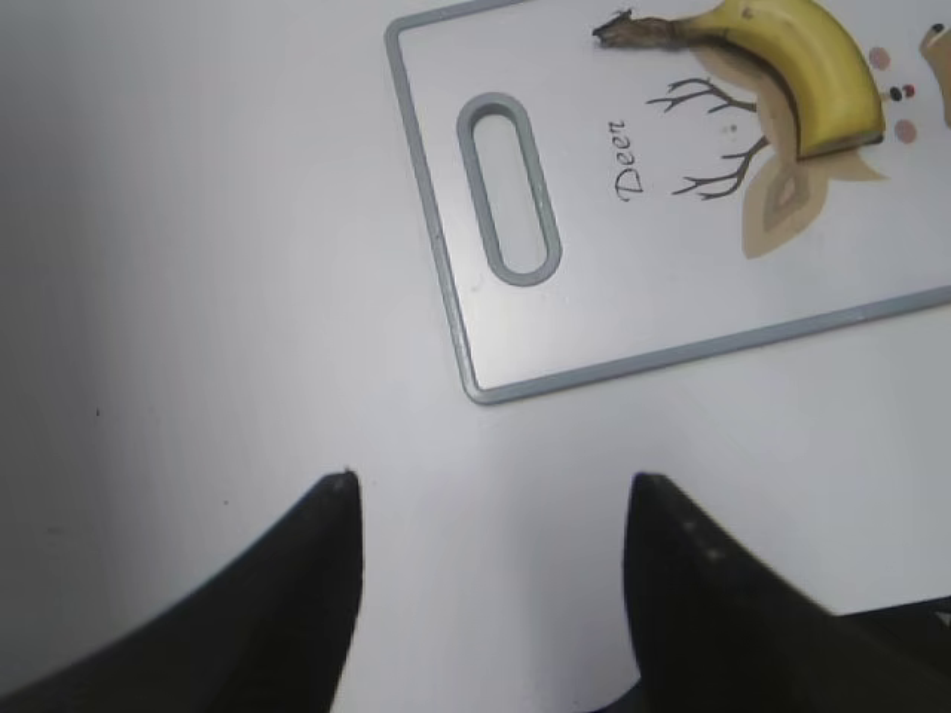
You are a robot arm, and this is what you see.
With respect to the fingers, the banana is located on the right.
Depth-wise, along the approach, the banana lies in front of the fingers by 0.297 m.
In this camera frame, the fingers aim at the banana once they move up.
